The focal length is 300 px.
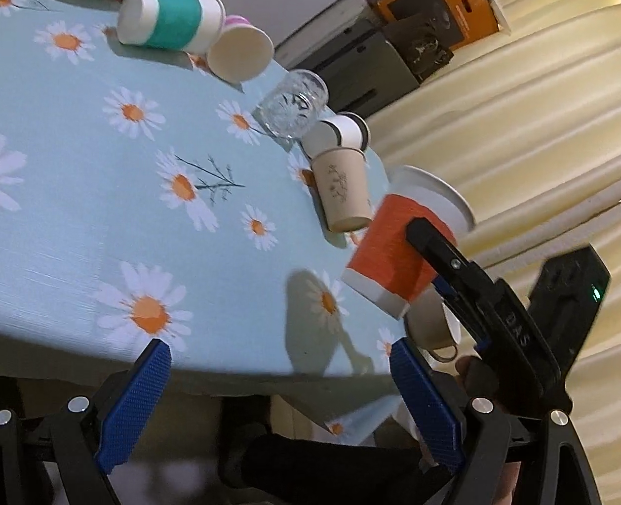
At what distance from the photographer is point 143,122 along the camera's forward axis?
195mm

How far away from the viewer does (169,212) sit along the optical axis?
189 millimetres

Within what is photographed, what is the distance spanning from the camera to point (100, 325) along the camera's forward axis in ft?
0.409

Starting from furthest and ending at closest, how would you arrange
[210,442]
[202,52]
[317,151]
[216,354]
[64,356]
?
[210,442] > [317,151] > [202,52] > [216,354] > [64,356]

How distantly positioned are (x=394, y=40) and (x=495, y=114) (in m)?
0.521

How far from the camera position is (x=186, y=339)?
0.164m

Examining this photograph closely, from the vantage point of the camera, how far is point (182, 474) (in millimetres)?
441

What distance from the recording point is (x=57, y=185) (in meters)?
0.126

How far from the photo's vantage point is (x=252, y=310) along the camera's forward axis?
0.217 meters

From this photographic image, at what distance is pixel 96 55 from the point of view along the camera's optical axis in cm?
16.9

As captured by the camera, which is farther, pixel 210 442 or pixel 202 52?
pixel 210 442

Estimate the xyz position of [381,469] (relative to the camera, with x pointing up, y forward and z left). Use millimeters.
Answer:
(-308, 348, -110)

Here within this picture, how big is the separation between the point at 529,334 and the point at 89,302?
0.233 meters

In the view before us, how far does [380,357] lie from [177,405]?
1.396 ft

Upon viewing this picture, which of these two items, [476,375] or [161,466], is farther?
[161,466]

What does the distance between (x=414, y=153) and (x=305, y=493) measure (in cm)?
125.1

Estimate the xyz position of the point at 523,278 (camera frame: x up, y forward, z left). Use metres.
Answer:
(-0.077, 0.808, -0.695)

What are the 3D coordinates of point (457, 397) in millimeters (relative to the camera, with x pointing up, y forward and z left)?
(-43, 78, -46)

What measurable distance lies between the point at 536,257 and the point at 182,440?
1114 mm

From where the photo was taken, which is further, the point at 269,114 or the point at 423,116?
the point at 423,116

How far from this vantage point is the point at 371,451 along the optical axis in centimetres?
40.0

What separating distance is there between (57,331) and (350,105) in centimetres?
136.7

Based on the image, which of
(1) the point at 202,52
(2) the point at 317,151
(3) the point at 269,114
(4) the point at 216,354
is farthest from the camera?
(2) the point at 317,151
